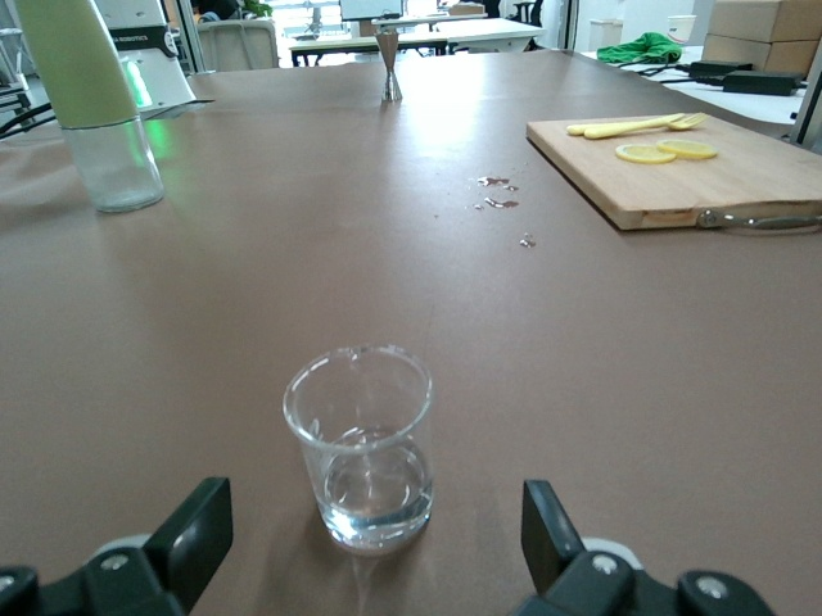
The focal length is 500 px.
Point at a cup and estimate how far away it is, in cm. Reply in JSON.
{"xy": [357, 404], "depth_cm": 21.6}
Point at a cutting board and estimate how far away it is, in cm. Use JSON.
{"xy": [760, 176], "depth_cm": 43.4}
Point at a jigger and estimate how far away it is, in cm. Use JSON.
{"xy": [387, 37], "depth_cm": 92.1}
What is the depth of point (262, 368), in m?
0.270
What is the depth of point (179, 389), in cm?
25.9
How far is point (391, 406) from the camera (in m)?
0.217
